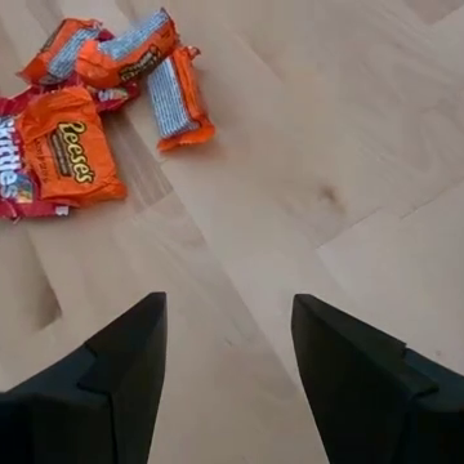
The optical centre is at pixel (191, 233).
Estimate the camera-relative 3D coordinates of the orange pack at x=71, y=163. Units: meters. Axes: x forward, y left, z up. (0.253, 0.075, 0.044)
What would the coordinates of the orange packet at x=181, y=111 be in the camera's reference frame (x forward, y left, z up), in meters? (0.248, 0.008, 0.074)
